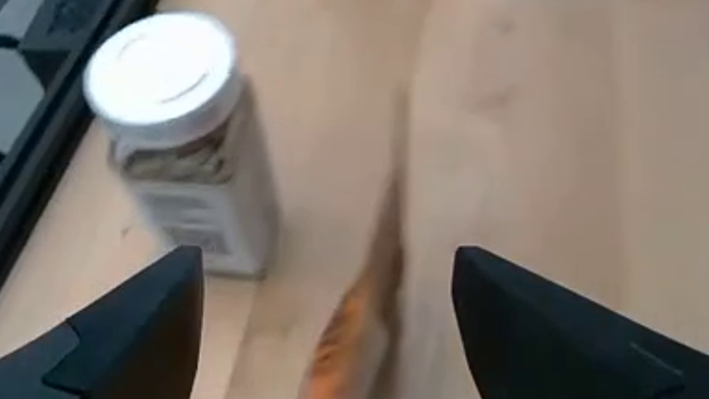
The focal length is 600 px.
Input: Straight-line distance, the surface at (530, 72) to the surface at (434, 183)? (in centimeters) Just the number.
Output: 8.2
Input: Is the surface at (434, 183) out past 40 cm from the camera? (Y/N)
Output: N.
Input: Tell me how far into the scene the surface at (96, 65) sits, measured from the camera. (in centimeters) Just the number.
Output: 17.1
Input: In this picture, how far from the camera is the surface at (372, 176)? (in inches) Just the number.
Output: 10.8
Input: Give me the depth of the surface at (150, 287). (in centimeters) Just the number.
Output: 8.3
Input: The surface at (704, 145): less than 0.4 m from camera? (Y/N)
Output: Y.
